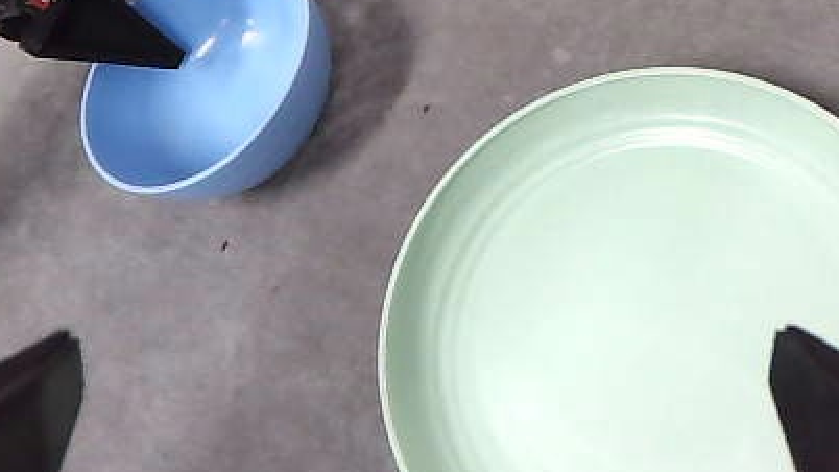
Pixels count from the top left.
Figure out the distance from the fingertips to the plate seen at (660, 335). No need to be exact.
The Euclidean distance from the gripper fingertips to the plate seen at (660, 335) is 24 centimetres.

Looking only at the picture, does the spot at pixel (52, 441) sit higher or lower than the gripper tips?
The spot at pixel (52, 441) is lower in the picture.

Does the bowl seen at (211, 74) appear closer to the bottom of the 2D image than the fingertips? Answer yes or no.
No.

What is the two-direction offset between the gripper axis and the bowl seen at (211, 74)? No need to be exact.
To center the bowl seen at (211, 74) on the tool axis, the gripper moves 11 centimetres to the left and 8 centimetres down.

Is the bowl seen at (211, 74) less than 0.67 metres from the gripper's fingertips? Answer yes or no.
yes

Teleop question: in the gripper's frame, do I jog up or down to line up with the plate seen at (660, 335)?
To aim directly at the plate seen at (660, 335), the end effector must shift, in its own frame, down.

